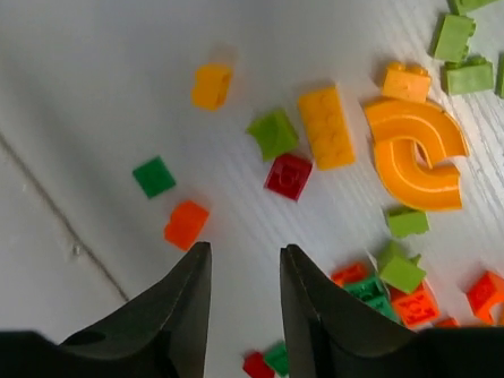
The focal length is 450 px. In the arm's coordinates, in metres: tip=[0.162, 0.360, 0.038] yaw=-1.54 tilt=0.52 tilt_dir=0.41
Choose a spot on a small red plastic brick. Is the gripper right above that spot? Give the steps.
Small red plastic brick: pixel (291, 171)
Going straight down, the gripper lands at: (267, 195)
Error right in the picture: about 0.009 m
Error up in the picture: about 0.011 m
Picture right, in the arm's axes = (cos(yaw), sin(yaw)) = (cos(-1.54), sin(-1.54)) = (0.031, -1.000)
Picture up, in the arm's axes = (-sin(yaw), cos(yaw)) = (1.000, 0.031)
Move = error right * picture right + error up * picture up = 0.009 * (0.031, -1.000) + 0.011 * (1.000, 0.031) = (0.011, -0.009) m
Goal = tip + move = (0.162, 0.360) + (0.011, -0.009) = (0.173, 0.351) m
Distance to move = sqrt(0.011^2 + (-0.009)^2) = 0.014 m
Lined up (within 0.02 m)? 0.014 < 0.02, so yes
